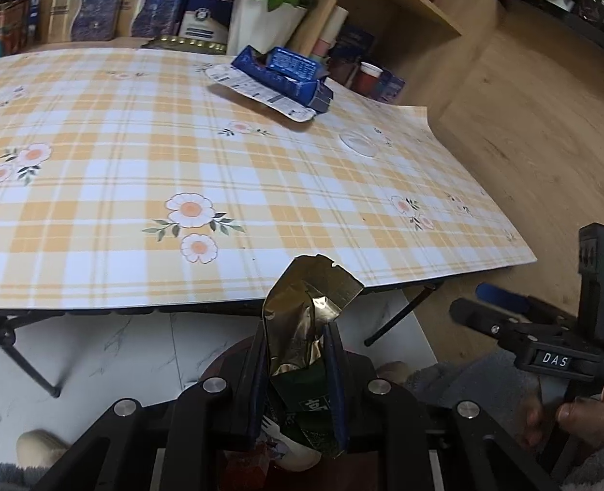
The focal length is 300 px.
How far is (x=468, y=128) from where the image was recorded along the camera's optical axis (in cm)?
78.2

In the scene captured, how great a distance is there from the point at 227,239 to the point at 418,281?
0.19m

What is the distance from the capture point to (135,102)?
0.957 ft

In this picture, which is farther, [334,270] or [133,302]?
[133,302]

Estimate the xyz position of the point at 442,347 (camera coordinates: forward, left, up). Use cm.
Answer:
(86.8, -46.9, -33.5)

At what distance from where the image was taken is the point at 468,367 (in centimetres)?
38.1

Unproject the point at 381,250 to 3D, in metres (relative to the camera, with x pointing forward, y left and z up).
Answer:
(0.287, -0.078, -0.005)

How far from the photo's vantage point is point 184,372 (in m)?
0.57

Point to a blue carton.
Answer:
[284, 81]

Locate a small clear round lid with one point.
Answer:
(358, 143)

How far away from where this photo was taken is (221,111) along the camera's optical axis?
348mm

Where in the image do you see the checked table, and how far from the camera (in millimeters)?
[114, 183], 202 millimeters

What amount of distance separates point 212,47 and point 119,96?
1.695 ft

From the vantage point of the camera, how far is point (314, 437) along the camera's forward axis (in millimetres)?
112

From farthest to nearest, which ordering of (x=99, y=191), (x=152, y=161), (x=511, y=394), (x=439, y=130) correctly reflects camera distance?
(x=439, y=130), (x=511, y=394), (x=152, y=161), (x=99, y=191)

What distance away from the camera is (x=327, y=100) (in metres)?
0.46

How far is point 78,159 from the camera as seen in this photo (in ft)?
0.66

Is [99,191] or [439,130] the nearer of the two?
[99,191]

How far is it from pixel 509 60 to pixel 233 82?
2.756ft

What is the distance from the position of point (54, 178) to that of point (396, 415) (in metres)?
0.27

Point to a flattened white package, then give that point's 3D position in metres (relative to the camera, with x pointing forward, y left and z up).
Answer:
[249,91], at (0.367, 0.071, 0.212)
